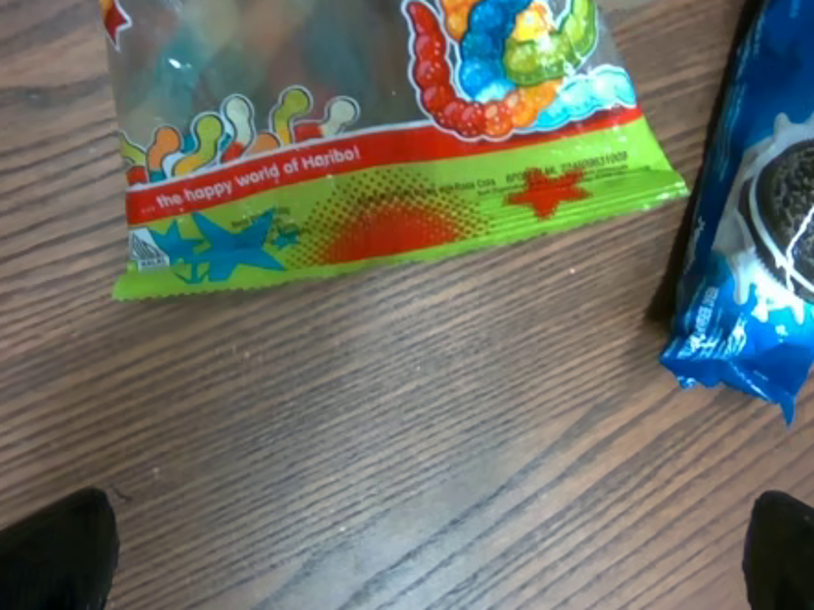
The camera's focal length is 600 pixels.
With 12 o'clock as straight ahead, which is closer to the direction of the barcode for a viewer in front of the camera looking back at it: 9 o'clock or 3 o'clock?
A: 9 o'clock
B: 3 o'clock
B: 3 o'clock
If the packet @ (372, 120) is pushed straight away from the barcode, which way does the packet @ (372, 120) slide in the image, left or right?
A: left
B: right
B: right
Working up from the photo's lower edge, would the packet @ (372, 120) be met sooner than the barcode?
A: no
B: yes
A: no
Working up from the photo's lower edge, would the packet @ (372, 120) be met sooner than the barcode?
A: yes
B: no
B: no
